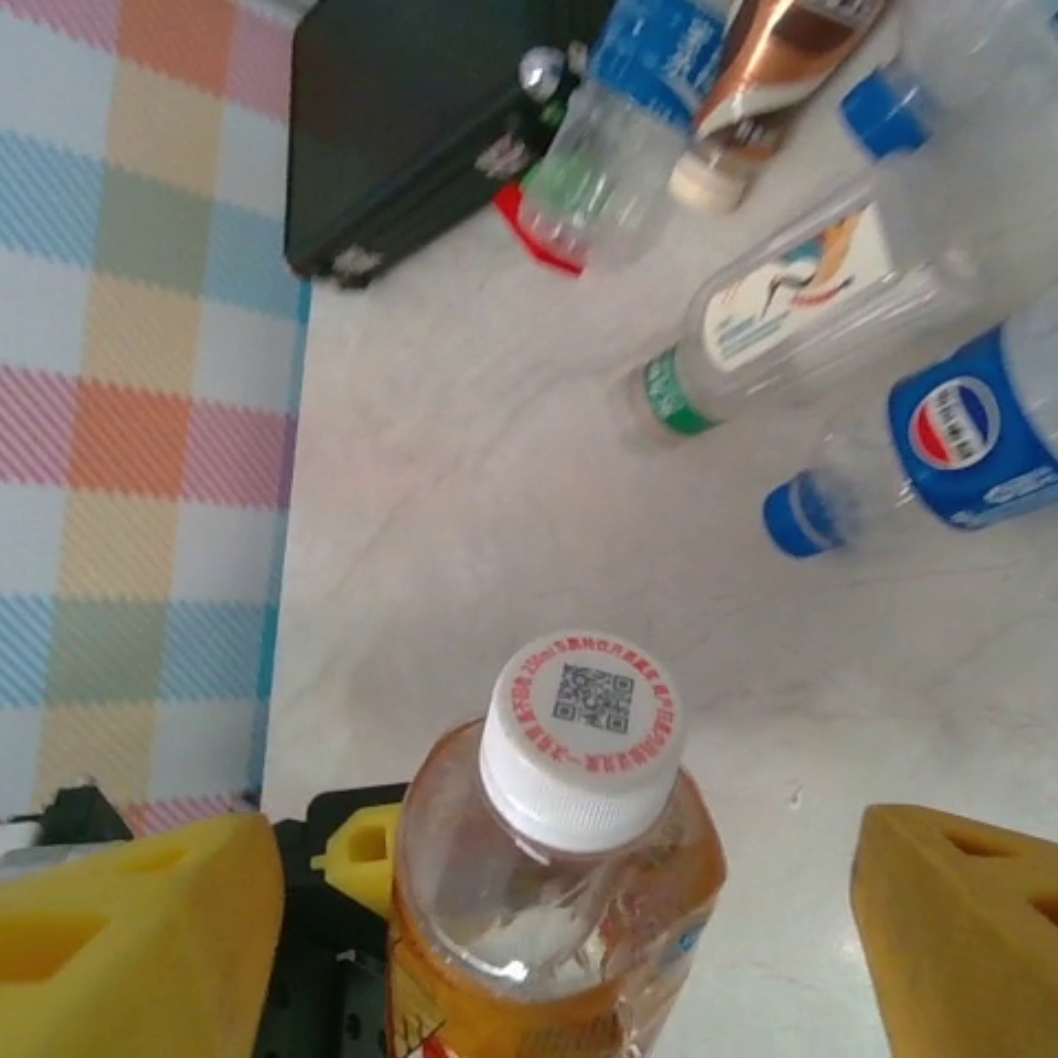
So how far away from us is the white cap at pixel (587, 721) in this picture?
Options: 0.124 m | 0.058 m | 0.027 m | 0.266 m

0.124 m

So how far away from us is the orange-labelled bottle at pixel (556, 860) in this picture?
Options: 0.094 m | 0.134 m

0.134 m

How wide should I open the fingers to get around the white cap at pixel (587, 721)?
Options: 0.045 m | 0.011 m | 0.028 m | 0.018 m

0.028 m

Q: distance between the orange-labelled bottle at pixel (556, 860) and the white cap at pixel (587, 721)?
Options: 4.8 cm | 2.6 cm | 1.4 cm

2.6 cm

